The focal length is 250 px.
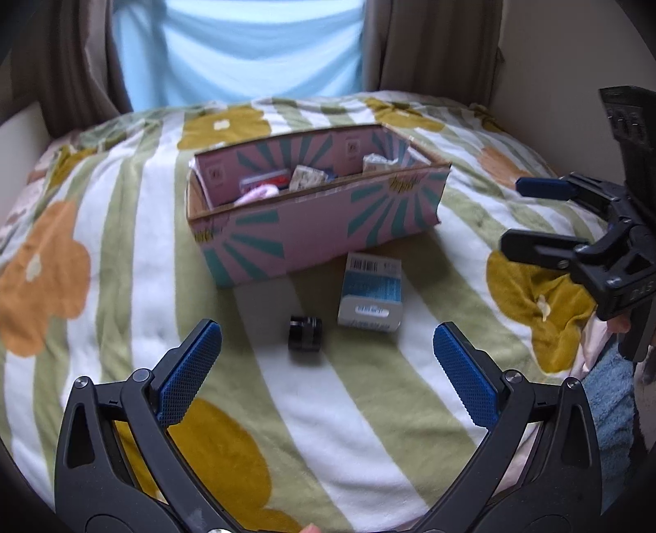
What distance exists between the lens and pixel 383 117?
68.7 centimetres

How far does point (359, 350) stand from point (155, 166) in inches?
18.70

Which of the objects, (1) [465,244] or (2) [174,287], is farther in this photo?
(1) [465,244]

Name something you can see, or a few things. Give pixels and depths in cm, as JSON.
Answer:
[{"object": "small black jar", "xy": [304, 333], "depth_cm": 23.2}, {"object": "bed", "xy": [135, 253], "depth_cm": 28.0}, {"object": "pink cardboard box", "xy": [316, 222], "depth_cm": 25.8}]

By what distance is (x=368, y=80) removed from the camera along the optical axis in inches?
37.49

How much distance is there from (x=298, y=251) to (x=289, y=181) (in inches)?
5.54

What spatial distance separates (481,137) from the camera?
0.662m

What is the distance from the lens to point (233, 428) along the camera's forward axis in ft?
0.571

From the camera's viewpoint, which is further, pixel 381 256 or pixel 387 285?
pixel 381 256

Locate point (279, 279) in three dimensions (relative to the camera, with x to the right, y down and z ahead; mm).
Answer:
(-57, 34, 291)

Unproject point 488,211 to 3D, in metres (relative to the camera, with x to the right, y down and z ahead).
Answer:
(0.286, -0.070, 0.385)

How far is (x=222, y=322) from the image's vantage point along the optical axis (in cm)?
24.6

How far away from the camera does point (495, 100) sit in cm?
94.9

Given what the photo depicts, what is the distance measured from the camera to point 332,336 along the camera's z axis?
258mm

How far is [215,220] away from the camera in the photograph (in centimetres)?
21.1

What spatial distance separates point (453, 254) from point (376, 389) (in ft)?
0.708

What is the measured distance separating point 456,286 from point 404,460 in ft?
0.732

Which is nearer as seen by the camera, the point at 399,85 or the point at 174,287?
the point at 174,287
